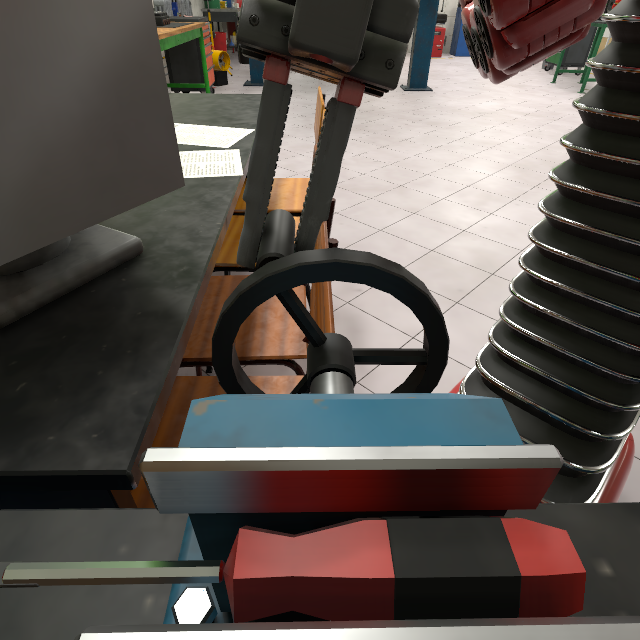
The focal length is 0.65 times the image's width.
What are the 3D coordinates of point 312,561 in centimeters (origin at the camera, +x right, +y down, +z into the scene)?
(-0.2, 6.5, 11.4)

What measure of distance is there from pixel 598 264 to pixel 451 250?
1.567m

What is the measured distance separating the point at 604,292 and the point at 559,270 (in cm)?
8.9

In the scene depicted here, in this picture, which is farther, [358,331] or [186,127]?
[358,331]

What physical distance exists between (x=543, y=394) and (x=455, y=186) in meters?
2.505

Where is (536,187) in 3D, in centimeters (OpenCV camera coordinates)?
(158.0, -96.7, 311.4)

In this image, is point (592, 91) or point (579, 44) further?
point (579, 44)

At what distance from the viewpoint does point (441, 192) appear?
9.866 feet

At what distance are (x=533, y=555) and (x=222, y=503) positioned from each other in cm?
8.7

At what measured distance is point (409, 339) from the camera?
171.2 cm

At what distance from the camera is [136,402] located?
0.436 m

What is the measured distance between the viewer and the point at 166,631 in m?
0.086

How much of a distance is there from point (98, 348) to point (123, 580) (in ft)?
1.432

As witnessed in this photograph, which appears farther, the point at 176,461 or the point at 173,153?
the point at 173,153

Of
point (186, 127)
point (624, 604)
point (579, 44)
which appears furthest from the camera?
point (579, 44)

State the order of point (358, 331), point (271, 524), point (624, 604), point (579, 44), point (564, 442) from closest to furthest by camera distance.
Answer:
point (271, 524) < point (624, 604) < point (564, 442) < point (358, 331) < point (579, 44)

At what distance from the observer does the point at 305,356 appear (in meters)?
0.963

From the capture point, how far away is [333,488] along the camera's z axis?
124mm

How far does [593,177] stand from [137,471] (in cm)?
84.0

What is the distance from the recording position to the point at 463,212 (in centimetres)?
273.2

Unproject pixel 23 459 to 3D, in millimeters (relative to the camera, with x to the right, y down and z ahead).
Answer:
(-265, 125, 381)

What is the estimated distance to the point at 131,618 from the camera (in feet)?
0.642

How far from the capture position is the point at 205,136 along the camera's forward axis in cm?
124.7
